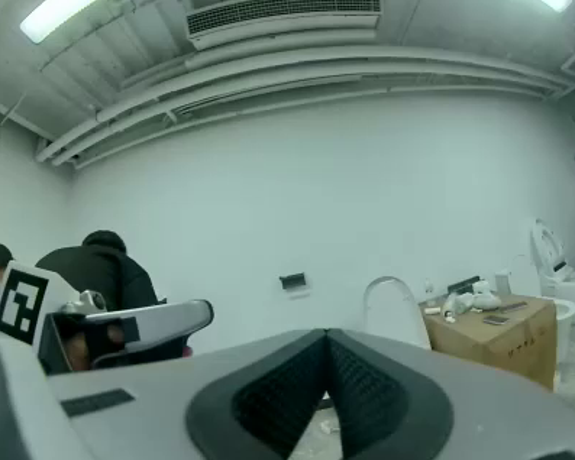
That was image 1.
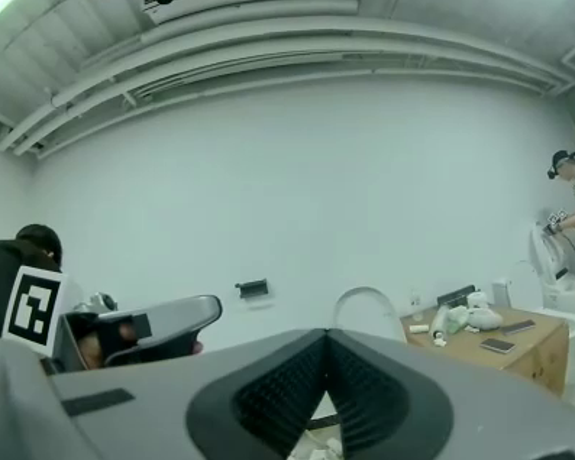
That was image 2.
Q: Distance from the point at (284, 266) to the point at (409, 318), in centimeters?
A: About 86 centimeters.
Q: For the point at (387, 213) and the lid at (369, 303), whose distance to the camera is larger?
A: The point at (387, 213), I'd say.
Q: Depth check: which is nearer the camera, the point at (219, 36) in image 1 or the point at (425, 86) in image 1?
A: It's the point at (219, 36) in image 1.
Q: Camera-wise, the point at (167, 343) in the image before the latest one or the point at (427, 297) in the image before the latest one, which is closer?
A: The point at (167, 343) in the image before the latest one, it seems.
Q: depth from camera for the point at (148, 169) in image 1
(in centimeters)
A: That's 183 centimeters.
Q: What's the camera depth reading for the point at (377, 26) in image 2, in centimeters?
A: 99 centimeters from the camera.
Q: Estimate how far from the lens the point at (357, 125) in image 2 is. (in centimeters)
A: It's roughly 140 centimeters from the lens.
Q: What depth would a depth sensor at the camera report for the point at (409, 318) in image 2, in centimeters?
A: Maybe 118 centimeters.
